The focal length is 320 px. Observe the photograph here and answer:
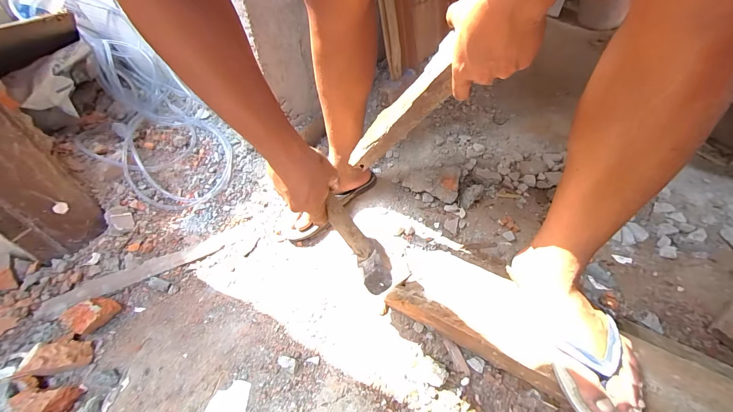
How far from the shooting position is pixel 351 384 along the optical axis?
50.4 cm

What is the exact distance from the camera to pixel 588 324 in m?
0.436

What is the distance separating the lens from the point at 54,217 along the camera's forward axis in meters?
0.598

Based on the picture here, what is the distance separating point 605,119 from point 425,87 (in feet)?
0.668

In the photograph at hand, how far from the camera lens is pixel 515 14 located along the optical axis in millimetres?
276

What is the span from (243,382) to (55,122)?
775 millimetres

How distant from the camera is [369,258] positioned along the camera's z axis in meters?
0.482

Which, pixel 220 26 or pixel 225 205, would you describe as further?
pixel 225 205

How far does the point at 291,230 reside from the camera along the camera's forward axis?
0.726 m

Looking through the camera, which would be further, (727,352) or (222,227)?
(222,227)

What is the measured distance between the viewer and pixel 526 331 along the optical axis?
1.605 feet

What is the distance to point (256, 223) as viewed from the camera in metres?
0.740

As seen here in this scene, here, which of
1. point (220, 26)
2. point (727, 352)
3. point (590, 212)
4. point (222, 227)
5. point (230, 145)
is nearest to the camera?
point (220, 26)

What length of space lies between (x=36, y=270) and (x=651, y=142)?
966 mm

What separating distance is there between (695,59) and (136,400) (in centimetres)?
78.9

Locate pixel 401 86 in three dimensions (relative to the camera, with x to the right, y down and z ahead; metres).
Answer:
(0.108, -0.367, 0.987)

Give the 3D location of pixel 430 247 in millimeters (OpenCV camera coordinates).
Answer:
(135, 87, 676)

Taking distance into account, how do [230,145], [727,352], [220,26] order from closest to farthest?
[220,26], [727,352], [230,145]

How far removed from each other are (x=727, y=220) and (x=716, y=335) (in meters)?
0.284

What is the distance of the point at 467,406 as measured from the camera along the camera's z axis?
476 millimetres

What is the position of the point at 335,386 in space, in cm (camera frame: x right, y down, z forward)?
(-4.9, 28.4, 50.5)

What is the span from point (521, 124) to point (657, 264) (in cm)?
47.2

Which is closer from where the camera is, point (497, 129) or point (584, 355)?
point (584, 355)
